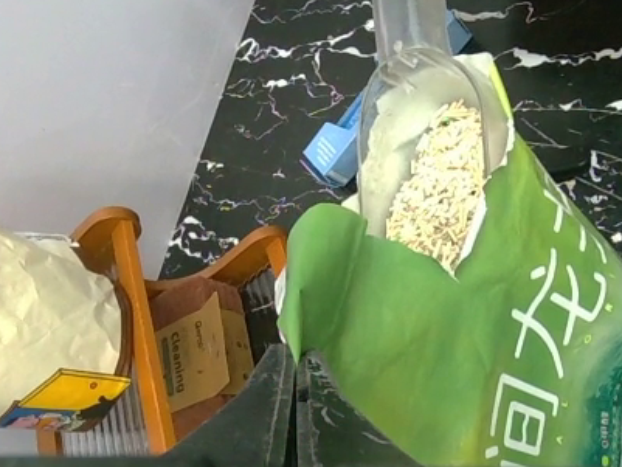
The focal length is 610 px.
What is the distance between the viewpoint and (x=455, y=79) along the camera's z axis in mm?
219

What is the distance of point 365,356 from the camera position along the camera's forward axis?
0.530ft

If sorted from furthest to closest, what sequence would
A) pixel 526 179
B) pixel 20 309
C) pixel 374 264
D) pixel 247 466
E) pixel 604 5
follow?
pixel 604 5 > pixel 20 309 > pixel 526 179 > pixel 374 264 > pixel 247 466

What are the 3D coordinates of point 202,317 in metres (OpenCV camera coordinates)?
(-0.090, 0.069, 0.495)

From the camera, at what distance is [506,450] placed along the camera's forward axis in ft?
0.664

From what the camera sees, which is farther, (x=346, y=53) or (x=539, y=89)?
(x=346, y=53)

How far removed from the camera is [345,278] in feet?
0.528

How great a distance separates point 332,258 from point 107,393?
29.0 cm

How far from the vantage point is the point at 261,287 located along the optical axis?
56.4cm

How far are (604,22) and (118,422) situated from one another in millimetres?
435

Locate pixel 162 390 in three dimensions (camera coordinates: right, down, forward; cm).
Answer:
(-9.6, 10.1, 38.2)

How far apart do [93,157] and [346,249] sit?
1.604 ft

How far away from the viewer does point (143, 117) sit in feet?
2.044

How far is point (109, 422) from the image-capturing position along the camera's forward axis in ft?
1.350

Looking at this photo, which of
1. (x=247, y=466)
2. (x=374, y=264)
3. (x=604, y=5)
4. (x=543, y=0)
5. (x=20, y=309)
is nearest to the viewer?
(x=247, y=466)

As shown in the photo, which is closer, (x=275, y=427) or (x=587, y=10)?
(x=275, y=427)

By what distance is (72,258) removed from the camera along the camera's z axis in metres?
0.431

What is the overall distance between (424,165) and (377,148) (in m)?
0.019

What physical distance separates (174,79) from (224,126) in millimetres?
70

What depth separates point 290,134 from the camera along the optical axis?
0.598 metres

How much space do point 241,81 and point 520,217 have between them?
1.647ft

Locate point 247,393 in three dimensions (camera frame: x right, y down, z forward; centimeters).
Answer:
(-1.2, 2.9, 10.8)

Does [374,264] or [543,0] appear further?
[543,0]
